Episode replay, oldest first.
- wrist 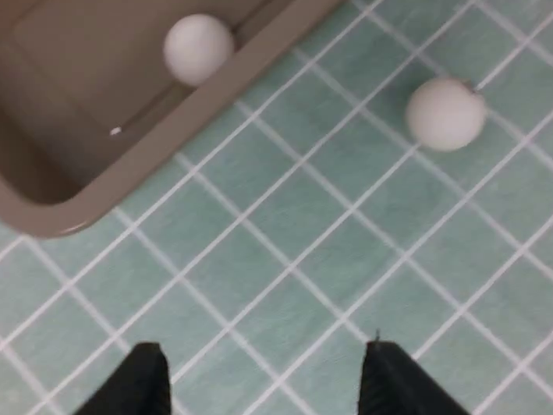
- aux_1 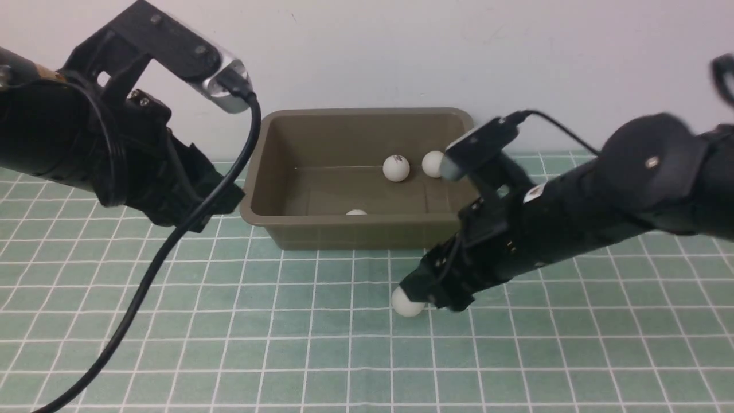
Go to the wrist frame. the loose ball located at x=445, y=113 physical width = 0.04m
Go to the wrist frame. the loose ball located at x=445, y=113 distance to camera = 0.36m
